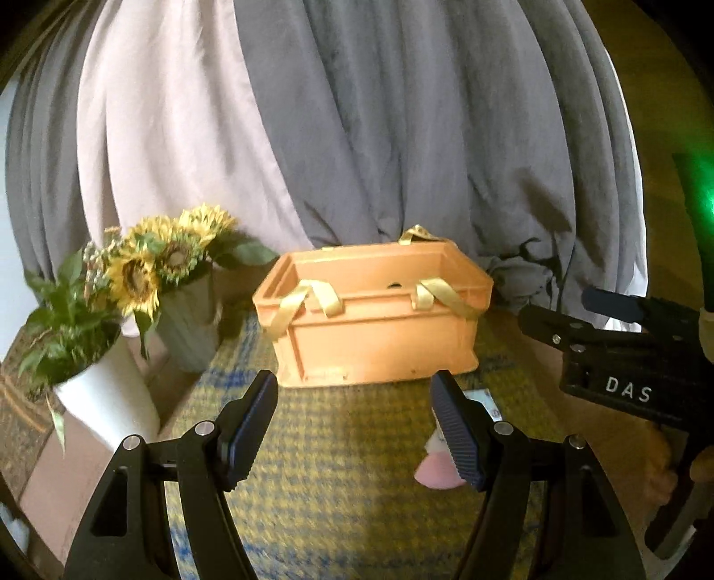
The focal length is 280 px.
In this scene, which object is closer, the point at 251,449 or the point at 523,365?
the point at 251,449

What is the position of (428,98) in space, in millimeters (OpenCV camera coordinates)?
(114, -315, 325)

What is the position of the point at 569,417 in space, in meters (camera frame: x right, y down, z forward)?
(0.282, 0.150, 0.254)

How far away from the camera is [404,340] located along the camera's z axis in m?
0.34

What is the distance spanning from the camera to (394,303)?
0.31 metres

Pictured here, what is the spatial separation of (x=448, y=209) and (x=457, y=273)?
0.417ft

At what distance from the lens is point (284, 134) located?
0.39 metres

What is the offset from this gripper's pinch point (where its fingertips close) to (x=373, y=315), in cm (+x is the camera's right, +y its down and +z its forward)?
(2.2, -2.1, 18.1)

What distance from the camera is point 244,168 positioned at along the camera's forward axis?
0.43 m

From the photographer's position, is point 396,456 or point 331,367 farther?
point 331,367

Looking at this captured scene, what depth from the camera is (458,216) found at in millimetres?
441

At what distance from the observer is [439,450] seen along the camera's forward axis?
0.26m

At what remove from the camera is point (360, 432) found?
29.5 centimetres

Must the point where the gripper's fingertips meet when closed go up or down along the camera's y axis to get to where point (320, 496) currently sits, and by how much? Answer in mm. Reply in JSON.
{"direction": "down", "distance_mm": 157}

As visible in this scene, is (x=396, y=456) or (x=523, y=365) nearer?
(x=396, y=456)

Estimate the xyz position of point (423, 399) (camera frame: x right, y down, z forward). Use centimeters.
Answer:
(8.9, 12.3, 33.1)

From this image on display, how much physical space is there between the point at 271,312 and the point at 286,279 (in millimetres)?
111

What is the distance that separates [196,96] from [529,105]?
0.56 metres

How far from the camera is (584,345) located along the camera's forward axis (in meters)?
0.08

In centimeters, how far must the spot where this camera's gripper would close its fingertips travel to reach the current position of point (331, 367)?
23.8

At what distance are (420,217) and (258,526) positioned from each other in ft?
1.60

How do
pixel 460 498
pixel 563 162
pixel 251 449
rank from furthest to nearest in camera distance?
pixel 563 162 → pixel 460 498 → pixel 251 449

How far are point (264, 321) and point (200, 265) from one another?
0.16 meters

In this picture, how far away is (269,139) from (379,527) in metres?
0.59

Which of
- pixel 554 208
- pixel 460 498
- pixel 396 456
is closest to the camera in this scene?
pixel 460 498

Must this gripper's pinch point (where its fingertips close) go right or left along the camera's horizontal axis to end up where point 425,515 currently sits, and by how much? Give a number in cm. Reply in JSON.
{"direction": "right", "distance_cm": 6.7}

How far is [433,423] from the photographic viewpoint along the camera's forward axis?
295 mm
